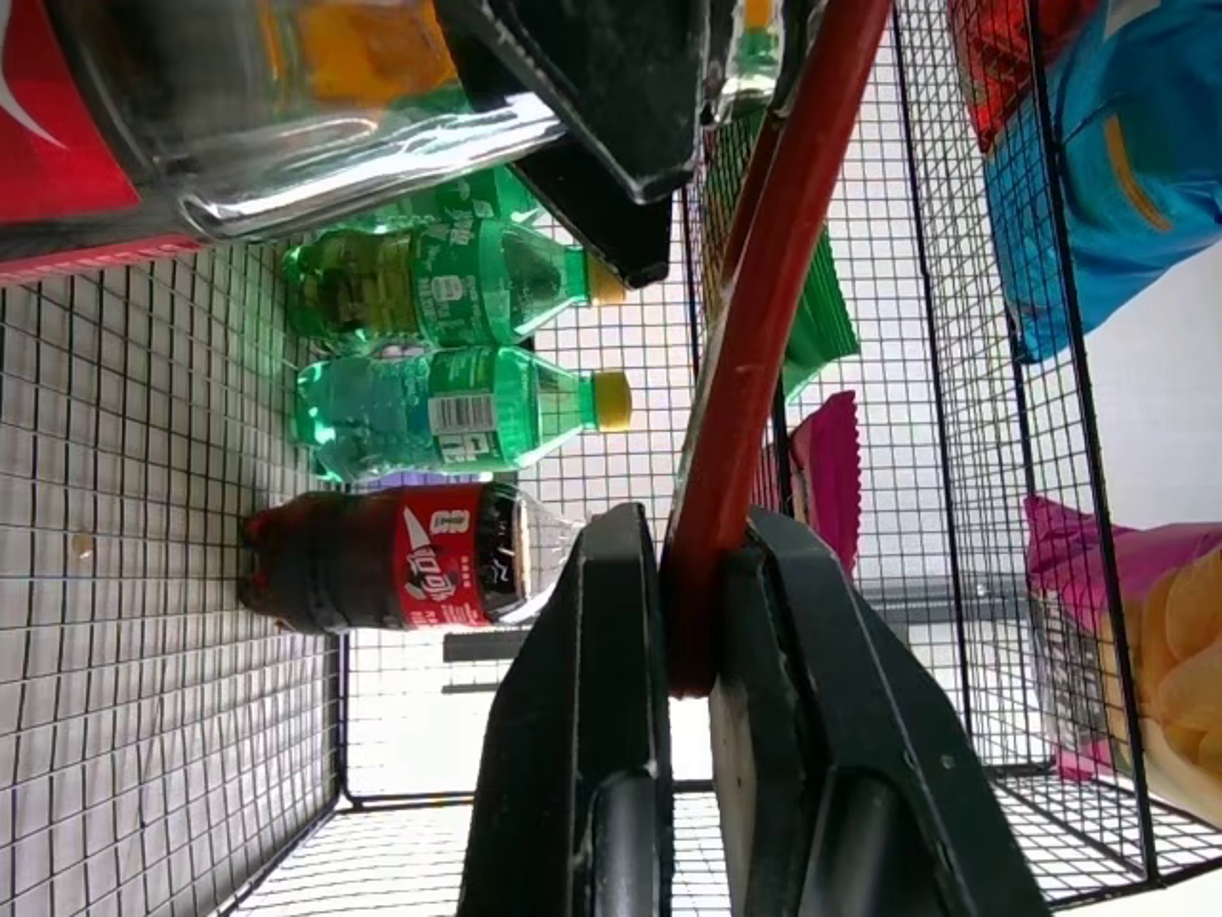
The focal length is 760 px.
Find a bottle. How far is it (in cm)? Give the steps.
Position in the image: (478, 409)
Endpoints: (294, 422), (628, 400)
Apparent size = √((628 - 294)² + (422 - 400)²) = 335 px
True size ≈ 16.0 cm
Depth = focal length × true size / apparent size = 760 × 16.0 / 335 = 36.3 cm
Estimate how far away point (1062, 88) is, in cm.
34.5
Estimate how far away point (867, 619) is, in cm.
7.1
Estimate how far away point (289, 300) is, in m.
0.354
